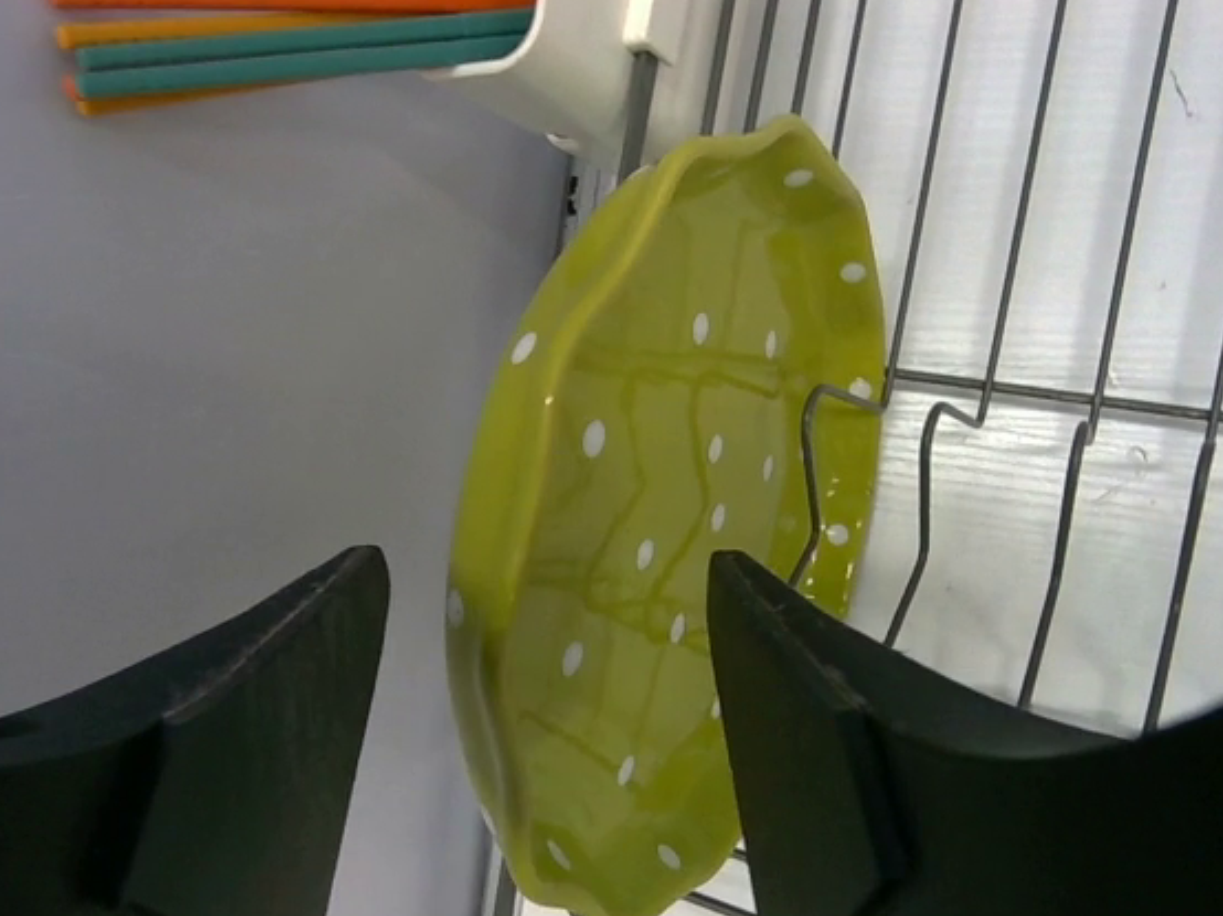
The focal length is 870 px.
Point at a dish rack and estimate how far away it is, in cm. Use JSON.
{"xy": [1045, 102], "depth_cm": 28.2}
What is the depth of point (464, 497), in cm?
15.2
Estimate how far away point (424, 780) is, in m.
0.336
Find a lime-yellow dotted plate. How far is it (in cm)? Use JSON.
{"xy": [711, 294], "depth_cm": 20.2}
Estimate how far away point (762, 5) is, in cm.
31.4
